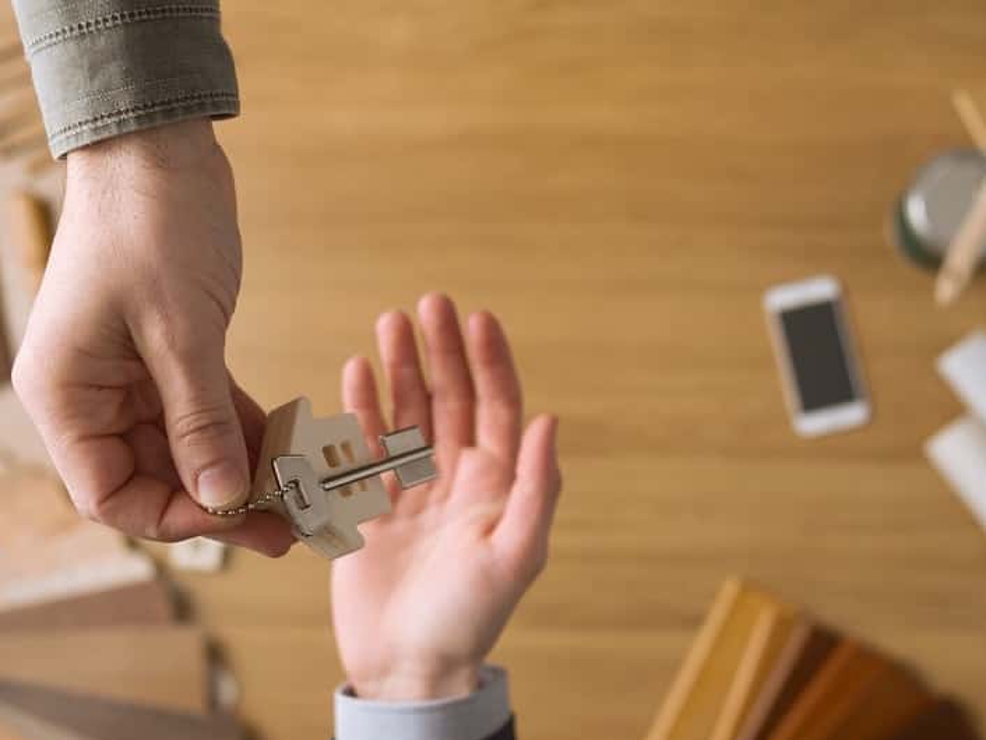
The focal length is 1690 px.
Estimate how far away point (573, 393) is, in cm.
127.1
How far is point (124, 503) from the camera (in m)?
0.93
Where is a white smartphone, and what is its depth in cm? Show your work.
Position in the image: (816, 358)
Edge pixels: (796, 281), (835, 432)
Size in pixels = sqrt((835 - 796)^2 + (432 - 281)^2) = 156 px
True size ≈ 11.7 cm
Depth = focal length * true size / size in pixels = 1690 * 11.7 / 156 = 126.8 cm
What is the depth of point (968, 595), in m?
1.27
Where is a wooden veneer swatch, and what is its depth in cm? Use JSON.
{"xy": [77, 662], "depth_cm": 125.7}
